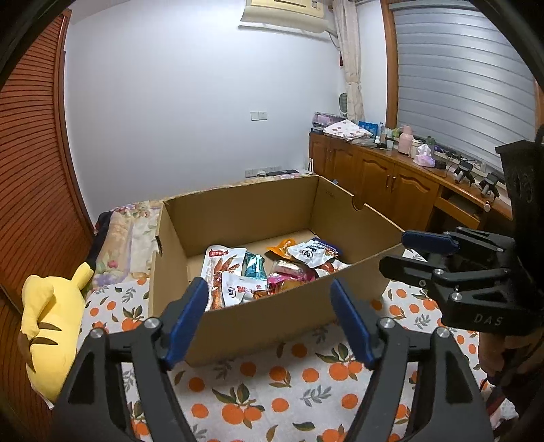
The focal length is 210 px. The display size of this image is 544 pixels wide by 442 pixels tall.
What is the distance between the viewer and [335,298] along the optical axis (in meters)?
0.10

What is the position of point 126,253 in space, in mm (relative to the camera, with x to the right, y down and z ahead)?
(-611, 115, 729)

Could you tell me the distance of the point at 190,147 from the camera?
1781 mm

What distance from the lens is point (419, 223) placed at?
1.18 metres

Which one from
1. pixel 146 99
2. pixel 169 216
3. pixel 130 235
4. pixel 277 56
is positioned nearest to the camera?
pixel 169 216

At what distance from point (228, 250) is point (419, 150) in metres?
1.46

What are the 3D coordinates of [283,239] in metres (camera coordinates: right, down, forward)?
(0.026, 0.027, 0.435)

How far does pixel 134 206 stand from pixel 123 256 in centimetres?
51.6

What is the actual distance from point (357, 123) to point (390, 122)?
356 millimetres

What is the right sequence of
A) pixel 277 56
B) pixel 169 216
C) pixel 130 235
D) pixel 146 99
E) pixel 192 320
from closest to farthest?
pixel 192 320 → pixel 169 216 → pixel 130 235 → pixel 146 99 → pixel 277 56

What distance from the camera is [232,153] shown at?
1976 mm

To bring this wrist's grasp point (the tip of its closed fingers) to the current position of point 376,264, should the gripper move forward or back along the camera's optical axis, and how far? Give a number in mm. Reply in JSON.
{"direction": "forward", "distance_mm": 87}

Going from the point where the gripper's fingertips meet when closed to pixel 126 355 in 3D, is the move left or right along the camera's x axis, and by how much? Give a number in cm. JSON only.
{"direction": "left", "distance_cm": 5.8}

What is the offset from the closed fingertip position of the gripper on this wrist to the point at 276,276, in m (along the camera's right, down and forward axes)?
(0.011, 0.050, 0.213)

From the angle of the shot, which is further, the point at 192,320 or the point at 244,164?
the point at 244,164

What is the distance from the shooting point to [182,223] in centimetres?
34.9

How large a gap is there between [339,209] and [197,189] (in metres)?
1.90

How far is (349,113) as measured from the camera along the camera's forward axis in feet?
5.83

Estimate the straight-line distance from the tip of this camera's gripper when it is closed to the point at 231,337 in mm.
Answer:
101

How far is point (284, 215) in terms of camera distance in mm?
423

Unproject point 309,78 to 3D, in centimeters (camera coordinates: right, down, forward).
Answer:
(41.6, -158.7, 181.4)

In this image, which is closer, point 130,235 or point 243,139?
point 130,235

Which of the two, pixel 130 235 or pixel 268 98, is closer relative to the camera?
pixel 130 235

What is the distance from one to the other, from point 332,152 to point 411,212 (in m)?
1.01

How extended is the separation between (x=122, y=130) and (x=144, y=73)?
0.56m

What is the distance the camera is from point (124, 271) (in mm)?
642

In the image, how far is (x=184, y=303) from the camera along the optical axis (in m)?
0.09
